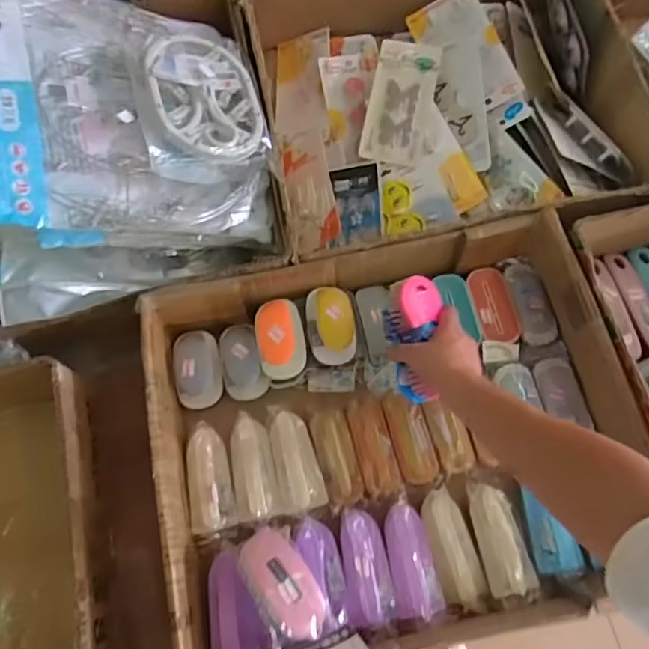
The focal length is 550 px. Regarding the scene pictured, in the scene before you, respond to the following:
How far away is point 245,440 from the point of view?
2.380ft

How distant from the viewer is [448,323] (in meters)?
0.666

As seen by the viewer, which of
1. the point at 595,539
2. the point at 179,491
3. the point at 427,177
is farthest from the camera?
the point at 427,177

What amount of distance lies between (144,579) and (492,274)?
659 millimetres

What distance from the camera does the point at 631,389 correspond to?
64.3 centimetres

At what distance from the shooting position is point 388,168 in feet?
2.819

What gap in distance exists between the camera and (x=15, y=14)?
714mm

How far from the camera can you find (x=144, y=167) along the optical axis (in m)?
0.724

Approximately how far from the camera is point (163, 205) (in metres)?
0.710

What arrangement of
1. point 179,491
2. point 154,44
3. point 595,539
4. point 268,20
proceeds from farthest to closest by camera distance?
point 268,20
point 154,44
point 179,491
point 595,539

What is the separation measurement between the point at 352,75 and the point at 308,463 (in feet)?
2.050

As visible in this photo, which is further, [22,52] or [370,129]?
[370,129]

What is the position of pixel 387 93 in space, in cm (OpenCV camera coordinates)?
(9.9, -35.8, 87.2)

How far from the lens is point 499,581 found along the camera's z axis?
653 millimetres

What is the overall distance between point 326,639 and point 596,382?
459 millimetres

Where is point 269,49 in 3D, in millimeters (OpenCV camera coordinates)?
(-93, -477, 995)

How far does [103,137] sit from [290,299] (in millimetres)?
312

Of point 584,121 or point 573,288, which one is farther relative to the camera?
point 584,121

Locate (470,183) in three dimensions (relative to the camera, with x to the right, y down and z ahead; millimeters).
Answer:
(230, -219, 863)

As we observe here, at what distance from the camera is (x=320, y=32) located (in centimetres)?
97.1

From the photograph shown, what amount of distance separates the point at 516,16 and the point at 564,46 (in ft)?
0.385

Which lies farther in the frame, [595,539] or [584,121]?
[584,121]

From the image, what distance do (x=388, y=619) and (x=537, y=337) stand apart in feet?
1.430
